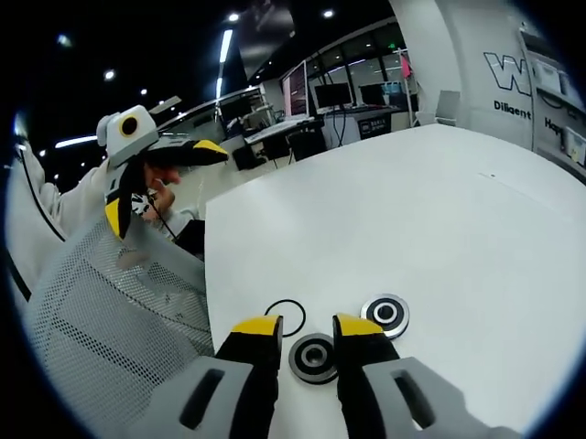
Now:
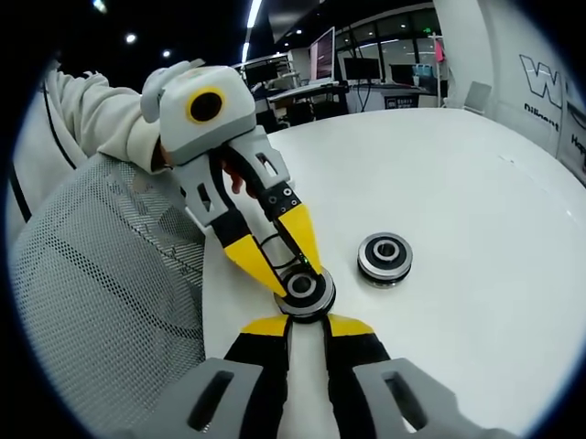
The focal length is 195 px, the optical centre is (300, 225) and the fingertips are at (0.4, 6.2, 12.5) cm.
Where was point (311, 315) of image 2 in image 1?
[325, 380]
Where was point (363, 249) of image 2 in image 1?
[364, 313]
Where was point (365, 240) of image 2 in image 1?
[365, 304]
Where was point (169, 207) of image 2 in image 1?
[164, 272]
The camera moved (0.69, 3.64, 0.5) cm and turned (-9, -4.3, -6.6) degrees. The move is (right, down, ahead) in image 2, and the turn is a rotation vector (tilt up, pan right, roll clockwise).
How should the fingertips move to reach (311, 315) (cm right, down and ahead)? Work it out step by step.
In image 1: (325, 380)
Lens distortion: too large to triangulate
Depth ~ 11.3 cm
Right of the camera ~ 0.7 cm
Down from the camera ~ 5.7 cm
Offset = (right, down, depth) - fingertips = (0.7, 5.7, 11.3) - (0.4, 6.2, 12.5) = (0.3, -0.5, -1.2) cm
Is that point where the fingertips would close? yes
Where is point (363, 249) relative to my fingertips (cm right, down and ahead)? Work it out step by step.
In image 1: (364, 313)
Lens distortion: too large to triangulate
Depth ~ 13.7 cm
Right of the camera ~ 4.6 cm
Down from the camera ~ 1.8 cm
Offset = (right, down, depth) - fingertips = (4.6, 1.8, 13.7) - (0.4, 6.2, 12.5) = (4.2, -4.4, 1.2) cm
Is that point where the fingertips would close? no
